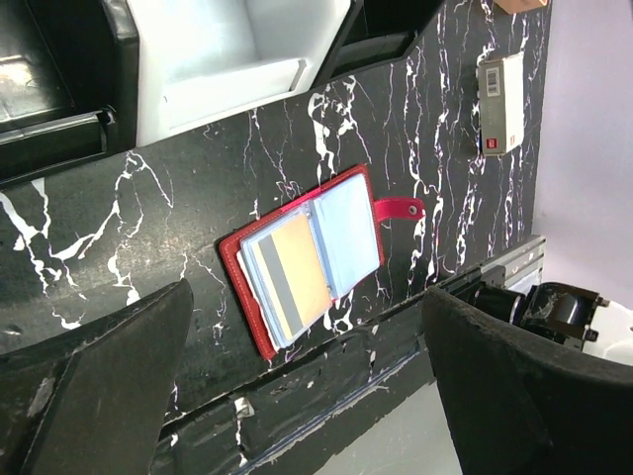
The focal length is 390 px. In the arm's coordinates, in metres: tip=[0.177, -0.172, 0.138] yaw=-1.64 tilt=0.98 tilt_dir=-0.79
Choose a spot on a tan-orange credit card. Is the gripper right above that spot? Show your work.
Tan-orange credit card: pixel (290, 272)
Where the gripper would land: (164, 242)
Gap right in the image ≈ 0.089 m
Gap up in the image ≈ -0.033 m
Image right, in the arm's axes = (cos(yaw), sin(yaw)) = (cos(-1.64), sin(-1.64)) = (-0.069, -0.998)
Image up, in the arm's axes = (-sin(yaw), cos(yaw)) = (0.998, -0.069)
Move = gap right * image right + gap up * image up = 0.089 * (-0.069, -0.998) + (-0.033) * (0.998, -0.069) = (-0.039, -0.087) m
New position = tip + move = (0.177, -0.172) + (-0.039, -0.087) = (0.138, -0.259) m
Length of the move = sqrt((-0.039)^2 + (-0.087)^2) = 0.095 m
Lined up (within 0.02 m)? 0.095 >= 0.02, so no
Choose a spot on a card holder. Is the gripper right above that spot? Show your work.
Card holder: pixel (258, 317)
Where the gripper would land: (164, 242)
Gap right in the image ≈ 0.065 m
Gap up in the image ≈ -0.064 m
Image right, in the arm's axes = (cos(yaw), sin(yaw)) = (cos(-1.64), sin(-1.64)) = (-0.069, -0.998)
Image up, in the arm's axes = (-sin(yaw), cos(yaw)) = (0.998, -0.069)
Move = gap right * image right + gap up * image up = 0.065 * (-0.069, -0.998) + (-0.064) * (0.998, -0.069) = (-0.068, -0.060) m
New position = tip + move = (0.177, -0.172) + (-0.068, -0.060) = (0.109, -0.232) m
Length of the move = sqrt((-0.068)^2 + (-0.060)^2) = 0.091 m
Lined up (within 0.02 m)? 0.091 >= 0.02, so no
